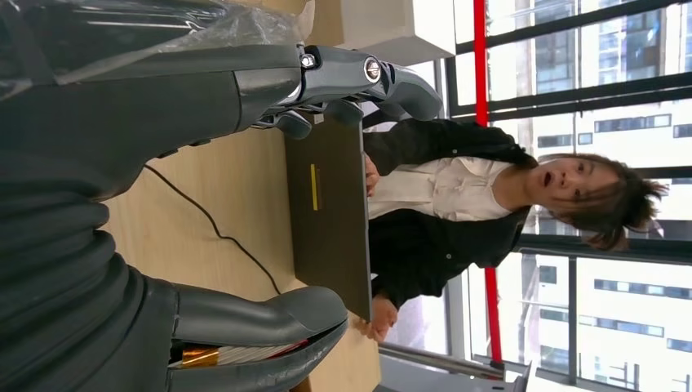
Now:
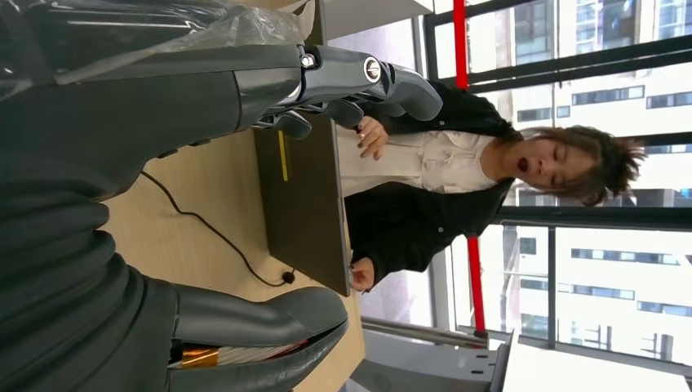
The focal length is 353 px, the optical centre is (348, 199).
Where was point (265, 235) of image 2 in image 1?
[292, 258]
